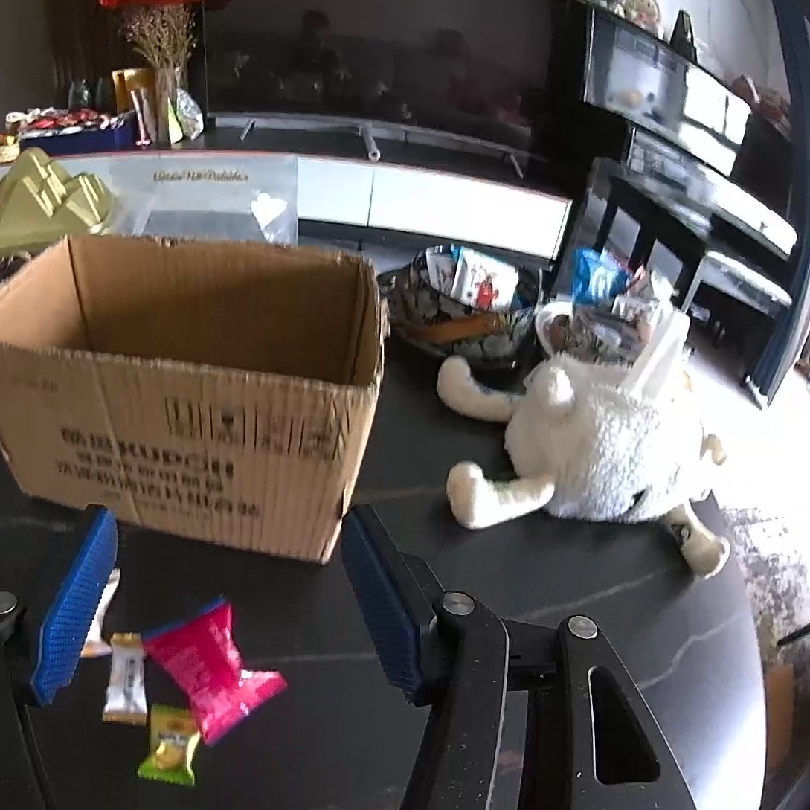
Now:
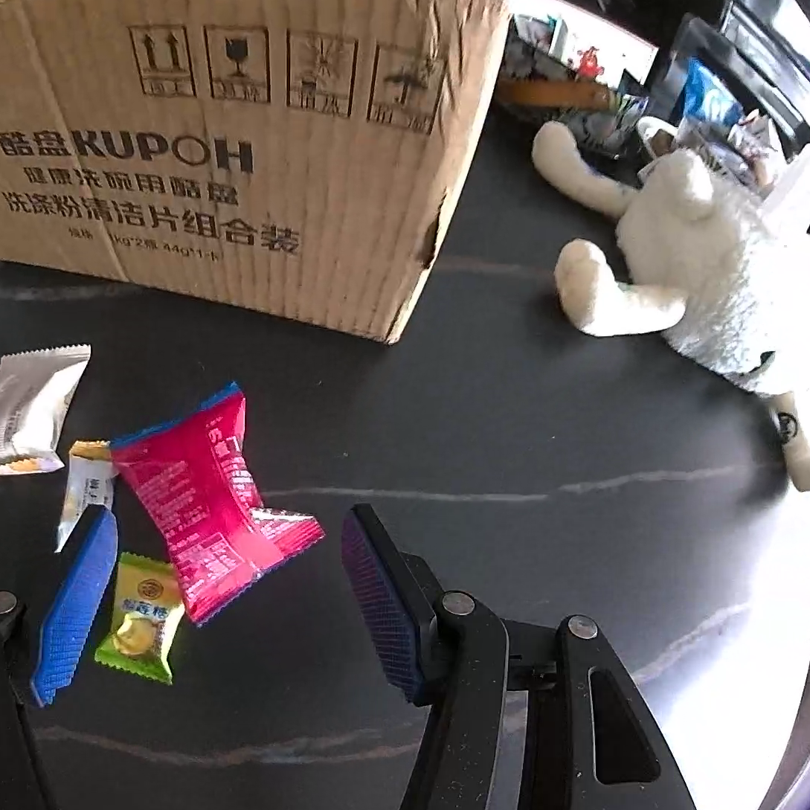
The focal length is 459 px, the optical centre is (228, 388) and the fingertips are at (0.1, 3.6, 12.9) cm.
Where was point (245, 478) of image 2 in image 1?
[235, 653]
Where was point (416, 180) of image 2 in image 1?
[327, 482]
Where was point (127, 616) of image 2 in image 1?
[161, 743]
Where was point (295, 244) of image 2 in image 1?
[258, 514]
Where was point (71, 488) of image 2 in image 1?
[115, 664]
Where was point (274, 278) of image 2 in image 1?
[244, 530]
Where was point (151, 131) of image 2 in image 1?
[172, 450]
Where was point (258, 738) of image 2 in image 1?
out of view
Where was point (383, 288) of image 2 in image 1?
[314, 534]
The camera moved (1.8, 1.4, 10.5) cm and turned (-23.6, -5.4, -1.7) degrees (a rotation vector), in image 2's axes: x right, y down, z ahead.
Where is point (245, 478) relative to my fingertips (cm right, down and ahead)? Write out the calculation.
Match in image 1: (235, 653)
Lens distortion: too large to triangulate
Depth by eye ~ 15.3 cm
Right of the camera = (x - centre x) * depth / focal length = (245 - 228) * 15.3 / 459 = 0.6 cm
Down from the camera = (y - centre y) * depth / focal length = (478 - 388) * 15.3 / 459 = 3.0 cm
Offset = (right, down, depth) - fingertips = (0.6, 3.0, 15.3) - (0.1, 3.6, 12.9) = (0.5, -0.6, 2.4) cm
If I closed now, would that point be between the fingertips? no
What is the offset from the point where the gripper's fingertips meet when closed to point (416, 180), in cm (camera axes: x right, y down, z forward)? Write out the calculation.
Match in image 1: (327, 482)
Lens distortion: too large to triangulate
Depth by eye ~ 11.1 cm
Right of the camera ~ 5.2 cm
Down from the camera ~ -5.8 cm
Offset = (right, down, depth) - fingertips = (5.2, -5.8, 11.1) - (0.1, 3.6, 12.9) = (5.1, -9.4, -1.8) cm
If I closed now, would that point be between the fingertips? no
